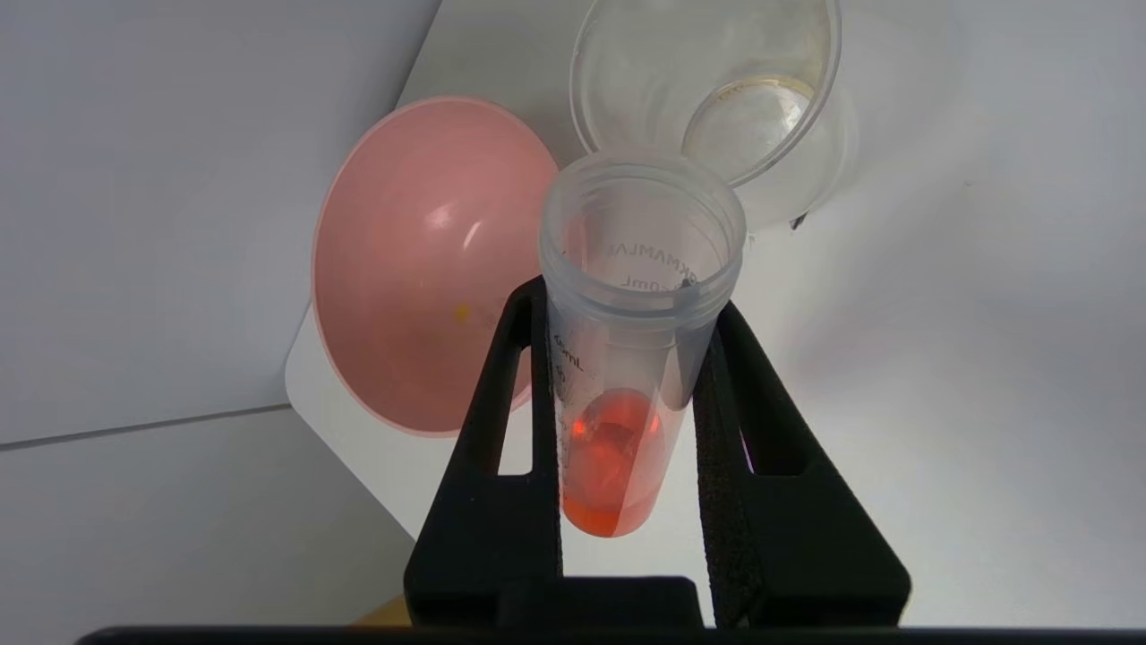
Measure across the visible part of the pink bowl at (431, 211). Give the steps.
Physical size ≈ 14.9 cm
Opposite edges: (352, 391), (497, 107)
Size in pixels = √((497 - 352)² + (391 - 107)²) = 319 px
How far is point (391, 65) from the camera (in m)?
0.35
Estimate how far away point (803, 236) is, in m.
0.26
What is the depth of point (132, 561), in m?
0.38
